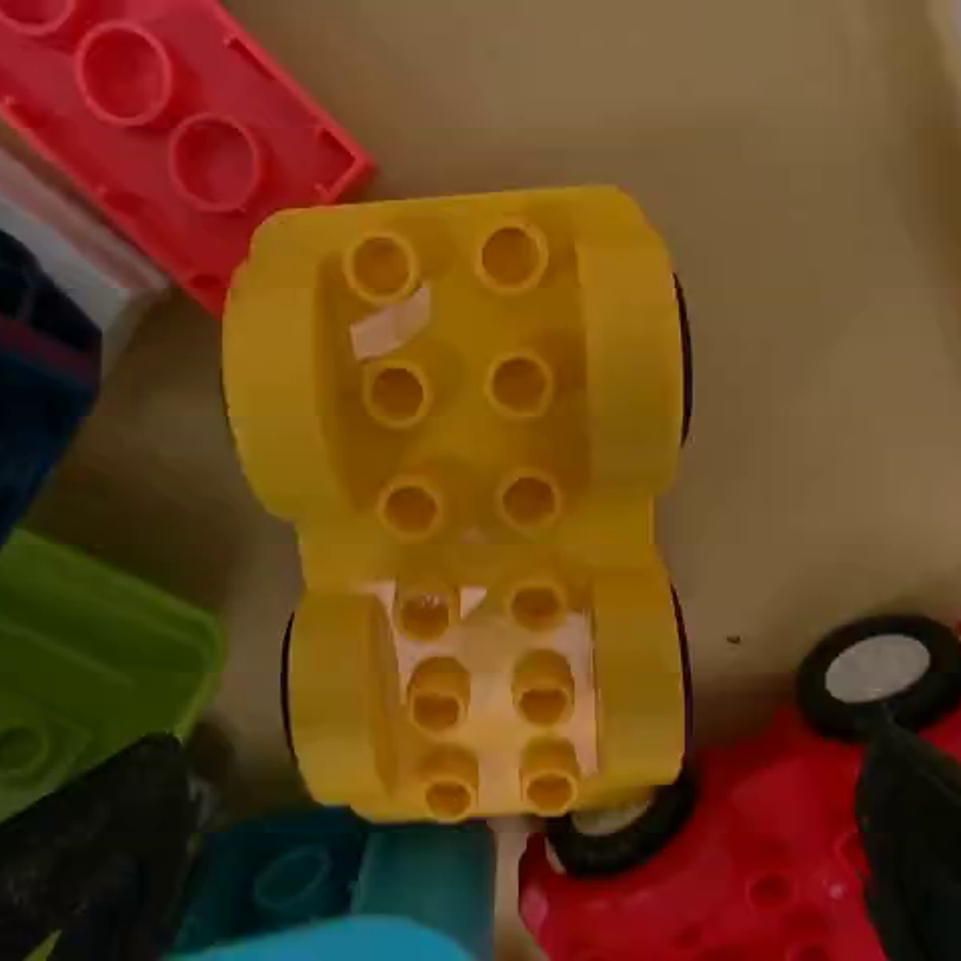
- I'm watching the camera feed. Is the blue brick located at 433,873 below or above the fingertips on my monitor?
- Below.
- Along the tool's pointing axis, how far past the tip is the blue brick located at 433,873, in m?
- 0.016 metres.
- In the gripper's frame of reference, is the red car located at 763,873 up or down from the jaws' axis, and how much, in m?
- Down 0.035 metres.
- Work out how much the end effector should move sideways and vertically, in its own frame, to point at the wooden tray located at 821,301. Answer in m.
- Right 0.048 metres, up 0.045 metres.
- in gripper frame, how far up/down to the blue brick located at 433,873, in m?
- Down 0.040 metres.
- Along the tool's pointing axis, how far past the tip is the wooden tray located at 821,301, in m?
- 0.055 metres.
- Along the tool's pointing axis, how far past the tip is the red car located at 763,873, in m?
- 0.013 metres.
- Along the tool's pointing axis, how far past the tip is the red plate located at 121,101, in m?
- 0.046 metres.
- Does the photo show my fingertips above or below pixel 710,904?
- Above.
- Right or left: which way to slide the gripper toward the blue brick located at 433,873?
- Left.
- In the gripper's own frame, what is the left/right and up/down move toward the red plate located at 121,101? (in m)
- Left 0.054 metres, up 0.074 metres.
